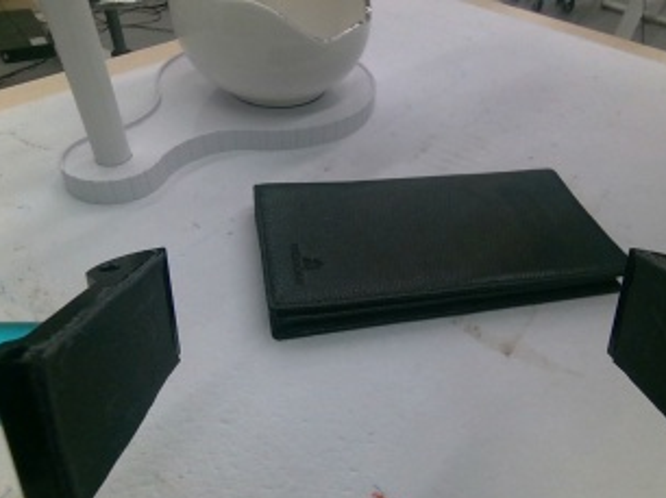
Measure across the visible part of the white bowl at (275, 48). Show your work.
True size ≈ 11.4 cm
Edge pixels: (186, 53), (360, 53)
Size in the image = 360 − 186 = 174 px
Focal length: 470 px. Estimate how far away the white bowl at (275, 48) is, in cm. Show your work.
Distance = focal length × true size / size in the image = 470 × 11.4 / 174 = 30.8 cm
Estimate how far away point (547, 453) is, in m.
0.186
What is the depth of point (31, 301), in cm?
21.6
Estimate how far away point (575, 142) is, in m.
0.368
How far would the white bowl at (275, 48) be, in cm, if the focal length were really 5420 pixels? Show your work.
Distance = focal length × true size / size in the image = 5420 × 11.4 / 174 = 355.1 cm
